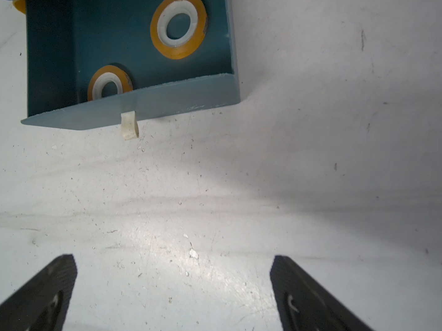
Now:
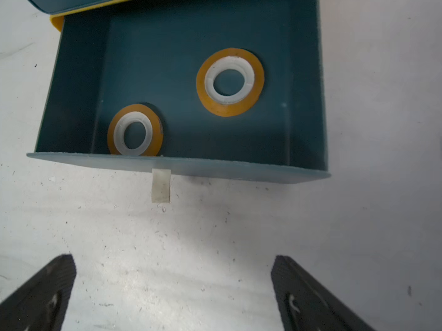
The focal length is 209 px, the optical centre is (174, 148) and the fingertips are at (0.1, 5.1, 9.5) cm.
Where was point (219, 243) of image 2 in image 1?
[188, 166]
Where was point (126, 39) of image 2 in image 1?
[88, 8]
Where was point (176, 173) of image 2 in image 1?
[147, 117]
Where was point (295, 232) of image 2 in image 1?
[245, 142]
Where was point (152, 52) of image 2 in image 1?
[112, 15]
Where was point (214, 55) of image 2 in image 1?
[162, 3]
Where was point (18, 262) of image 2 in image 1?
[42, 216]
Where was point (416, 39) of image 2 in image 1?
out of view
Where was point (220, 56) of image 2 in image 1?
[167, 3]
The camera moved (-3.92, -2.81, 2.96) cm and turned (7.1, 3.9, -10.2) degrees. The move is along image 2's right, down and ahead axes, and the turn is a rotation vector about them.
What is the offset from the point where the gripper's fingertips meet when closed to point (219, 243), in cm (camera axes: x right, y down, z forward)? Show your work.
Same point in image 1: (188, 166)
Lens distortion: small
With the camera's turn undone = (188, 166) rotated by (-7.1, -3.9, 10.2) degrees = (168, 193)
Parallax in x = 168 − 219 = -51 px
Pixels from centre = 168 − 174 = -6 px
Depth = (focal length × move right − pixels from centre × move ahead) ÷ parallax = (209 × (-3.92) − (-6) × 2.96) ÷ (-51) = (-819.28 − (-17.76)) ÷ (-51) = -801.52 ÷ (-51) = 15.7 cm
Right of the camera ≈ 3.4 cm
Down from the camera ≈ 6.7 cm
From the fingertips = (right, down, depth) − fingertips = (3.4, 6.7, 15.7) − (0.1, 5.1, 9.5) = (3.3, 1.6, 6.2) cm
Would closing now pinch that exact spot? no
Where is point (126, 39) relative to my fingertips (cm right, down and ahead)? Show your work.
Same point in image 1: (88, 8)
Lens distortion: small, but non-square pixels can throw off triangulation
Depth by eye ≈ 22.3 cm
Right of the camera ≈ -5.1 cm
Down from the camera ≈ -10.9 cm
From the fingertips = (right, down, depth) − fingertips = (-5.1, -10.9, 22.3) − (0.1, 5.1, 9.5) = (-5.2, -16.0, 12.8) cm
Would closing now pinch that exact spot? no
